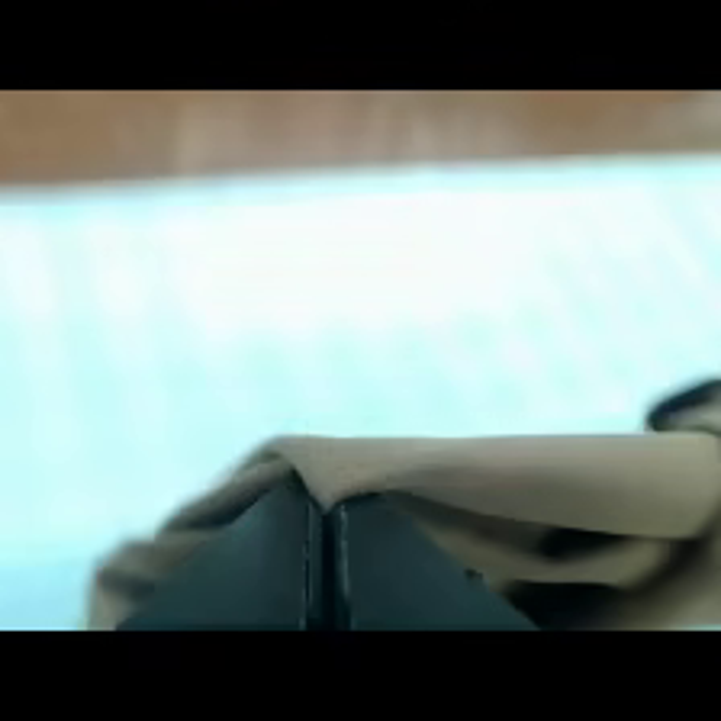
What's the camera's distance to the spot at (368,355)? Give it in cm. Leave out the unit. 73.2
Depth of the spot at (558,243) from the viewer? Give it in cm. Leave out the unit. 89.0
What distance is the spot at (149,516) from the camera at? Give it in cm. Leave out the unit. 59.4
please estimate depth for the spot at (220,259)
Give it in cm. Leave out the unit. 74.2
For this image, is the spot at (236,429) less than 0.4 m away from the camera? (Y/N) N
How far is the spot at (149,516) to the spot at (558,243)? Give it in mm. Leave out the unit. 561
